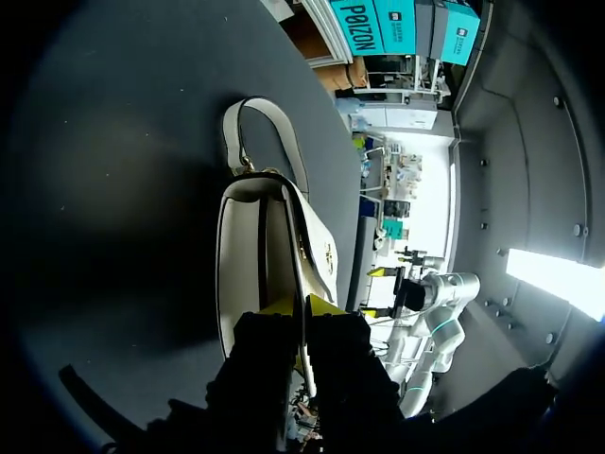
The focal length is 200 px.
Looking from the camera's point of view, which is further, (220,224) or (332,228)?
(332,228)

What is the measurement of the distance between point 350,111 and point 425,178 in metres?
2.990

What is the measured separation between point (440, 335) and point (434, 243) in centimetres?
492.4

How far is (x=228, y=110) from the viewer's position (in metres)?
0.135

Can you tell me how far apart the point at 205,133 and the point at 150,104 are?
0.169ft

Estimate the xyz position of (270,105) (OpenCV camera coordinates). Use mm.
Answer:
(-32, -121, 175)

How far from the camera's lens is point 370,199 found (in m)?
4.772

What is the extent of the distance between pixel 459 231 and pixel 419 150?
2.472m

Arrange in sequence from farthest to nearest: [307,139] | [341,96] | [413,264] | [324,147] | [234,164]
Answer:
[341,96], [413,264], [324,147], [307,139], [234,164]

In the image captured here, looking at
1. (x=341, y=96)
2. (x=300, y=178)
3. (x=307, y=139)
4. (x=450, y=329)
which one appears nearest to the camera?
(x=300, y=178)

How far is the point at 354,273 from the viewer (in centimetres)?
118.0

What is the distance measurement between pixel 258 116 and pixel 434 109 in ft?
15.850

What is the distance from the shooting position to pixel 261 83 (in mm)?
170

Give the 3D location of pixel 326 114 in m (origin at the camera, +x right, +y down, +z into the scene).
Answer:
(0.049, -0.222, 0.359)

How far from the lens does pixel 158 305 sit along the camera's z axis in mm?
100

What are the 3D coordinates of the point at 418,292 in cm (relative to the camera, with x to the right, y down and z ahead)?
(27.8, 16.2, 40.3)

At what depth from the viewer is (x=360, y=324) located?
0.076 meters

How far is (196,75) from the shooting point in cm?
10.1

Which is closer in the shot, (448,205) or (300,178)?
(300,178)

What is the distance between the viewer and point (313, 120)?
30.1cm

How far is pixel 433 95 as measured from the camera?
296.0 centimetres

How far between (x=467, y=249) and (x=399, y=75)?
410.4 cm
